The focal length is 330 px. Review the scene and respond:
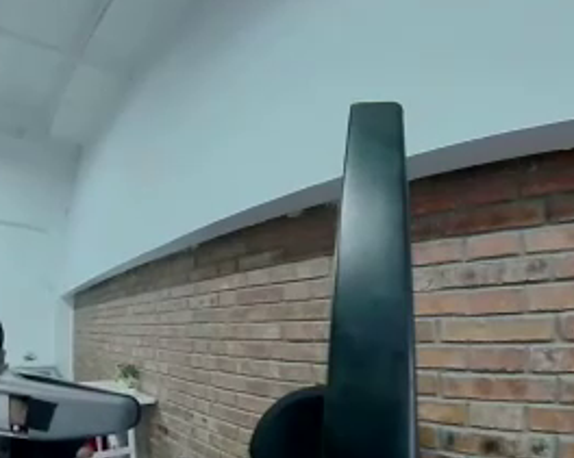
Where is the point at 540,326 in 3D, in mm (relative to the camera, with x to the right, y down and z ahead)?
(451, 161, 460)

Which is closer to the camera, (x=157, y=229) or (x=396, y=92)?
(x=396, y=92)

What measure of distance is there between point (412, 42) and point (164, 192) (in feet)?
3.72

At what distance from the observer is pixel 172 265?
155.4 cm

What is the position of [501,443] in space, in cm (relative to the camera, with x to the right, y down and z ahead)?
(38.7, 39.8, 44.0)

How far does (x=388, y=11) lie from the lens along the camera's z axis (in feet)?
2.56

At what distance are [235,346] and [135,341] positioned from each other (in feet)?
3.22

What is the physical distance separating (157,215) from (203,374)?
68.8cm

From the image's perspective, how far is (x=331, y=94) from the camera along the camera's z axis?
83.5cm

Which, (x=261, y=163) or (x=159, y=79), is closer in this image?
(x=261, y=163)

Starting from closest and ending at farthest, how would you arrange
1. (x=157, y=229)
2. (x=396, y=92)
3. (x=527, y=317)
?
(x=527, y=317), (x=396, y=92), (x=157, y=229)

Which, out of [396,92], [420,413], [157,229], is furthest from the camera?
[157,229]

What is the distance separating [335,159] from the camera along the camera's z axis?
761mm

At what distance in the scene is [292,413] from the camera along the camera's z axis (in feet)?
1.19

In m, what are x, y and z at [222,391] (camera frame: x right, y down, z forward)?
(-0.250, 0.558, 1.102)

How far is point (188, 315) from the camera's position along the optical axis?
4.489 feet

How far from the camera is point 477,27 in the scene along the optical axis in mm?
582

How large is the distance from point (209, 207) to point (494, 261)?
0.88m

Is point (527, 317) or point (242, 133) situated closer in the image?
point (527, 317)

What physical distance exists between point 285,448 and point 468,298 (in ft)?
1.49

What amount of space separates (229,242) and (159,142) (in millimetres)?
766

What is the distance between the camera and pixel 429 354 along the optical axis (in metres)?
0.60

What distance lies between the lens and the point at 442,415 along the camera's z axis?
54.4 cm
